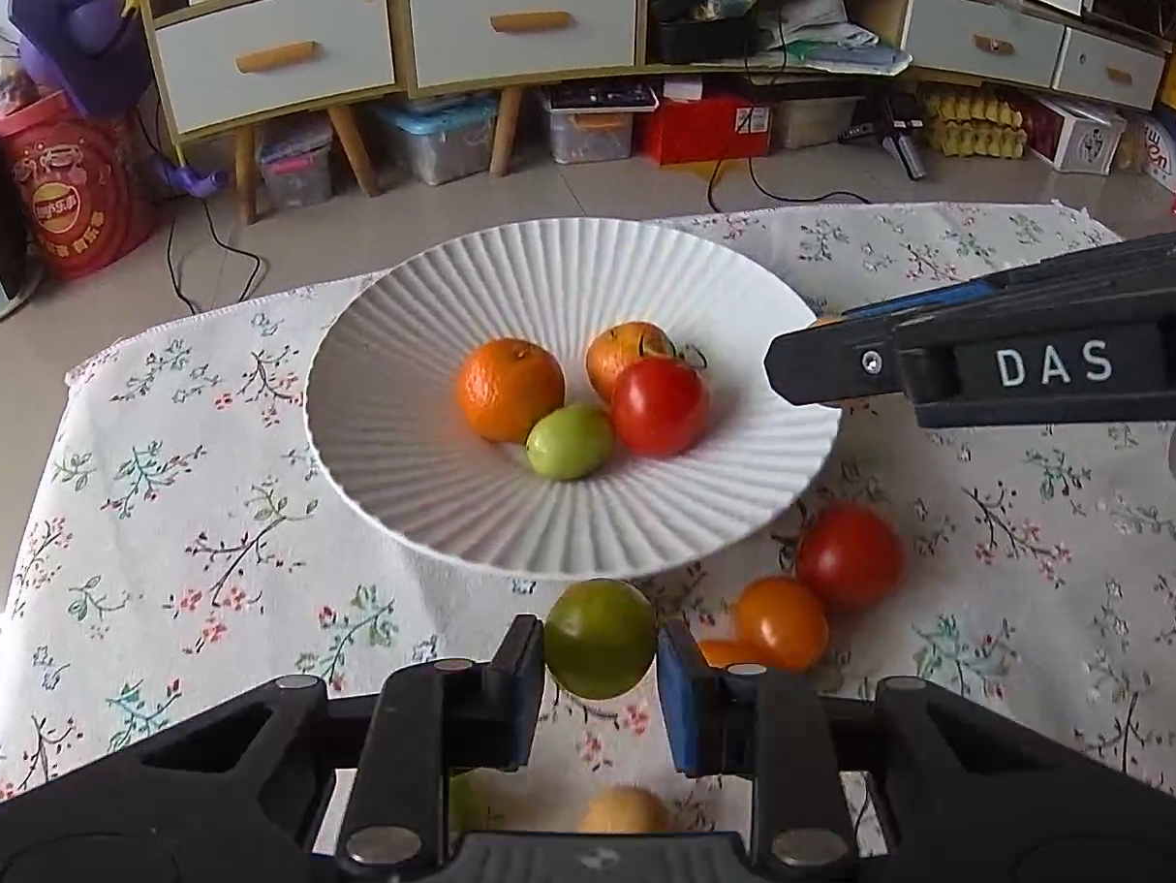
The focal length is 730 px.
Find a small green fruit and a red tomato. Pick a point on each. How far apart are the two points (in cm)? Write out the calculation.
Small green fruit: at (570, 442), depth: about 26.1 cm
Red tomato: at (659, 405), depth: about 25.8 cm
Offset in the image plane: about 3.5 cm
Depth offset = 26.1 - 25.8 = 0.3 cm
Straight-line distance = sqrt(offset in the image plane^2 + depth offset^2) = sqrt(3.5^2 + 0.3^2) = 3.5 cm
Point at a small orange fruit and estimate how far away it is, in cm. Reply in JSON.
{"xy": [782, 623], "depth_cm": 21.8}
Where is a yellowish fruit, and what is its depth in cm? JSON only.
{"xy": [625, 809], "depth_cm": 18.0}
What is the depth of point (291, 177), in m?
1.055
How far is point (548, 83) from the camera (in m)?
1.048
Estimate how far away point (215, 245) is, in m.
1.024
